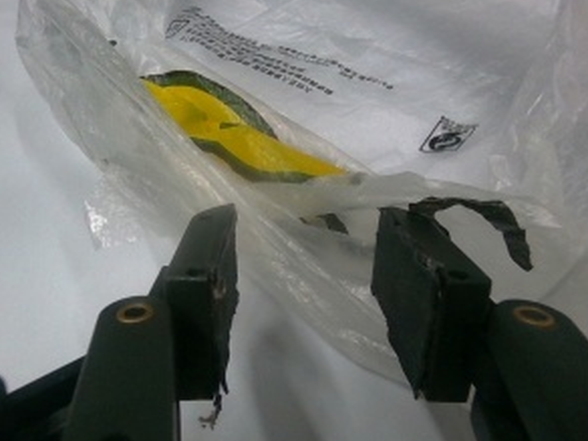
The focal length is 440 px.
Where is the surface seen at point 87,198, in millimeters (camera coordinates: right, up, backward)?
(-76, 8, -156)

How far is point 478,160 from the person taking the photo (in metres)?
0.173

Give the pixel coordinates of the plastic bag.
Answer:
[321, 73]

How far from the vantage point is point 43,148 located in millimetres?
173

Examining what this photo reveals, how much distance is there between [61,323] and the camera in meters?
0.125

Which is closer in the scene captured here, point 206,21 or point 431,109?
point 431,109

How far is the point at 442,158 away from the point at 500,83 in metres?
0.063

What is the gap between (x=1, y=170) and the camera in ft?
0.541

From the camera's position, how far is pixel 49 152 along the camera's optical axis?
172 mm

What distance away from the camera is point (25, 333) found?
122 millimetres

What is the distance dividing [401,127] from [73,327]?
143 millimetres

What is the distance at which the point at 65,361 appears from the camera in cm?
11.6

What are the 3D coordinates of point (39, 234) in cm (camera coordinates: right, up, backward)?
(-8.8, -0.5, -14.5)

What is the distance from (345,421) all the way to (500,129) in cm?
13.4

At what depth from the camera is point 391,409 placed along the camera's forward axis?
113 mm

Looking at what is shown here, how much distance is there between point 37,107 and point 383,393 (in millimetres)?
185

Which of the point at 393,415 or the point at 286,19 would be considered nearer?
the point at 393,415
